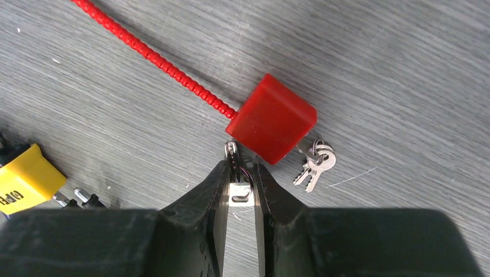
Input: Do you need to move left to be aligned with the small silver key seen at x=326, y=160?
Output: nope
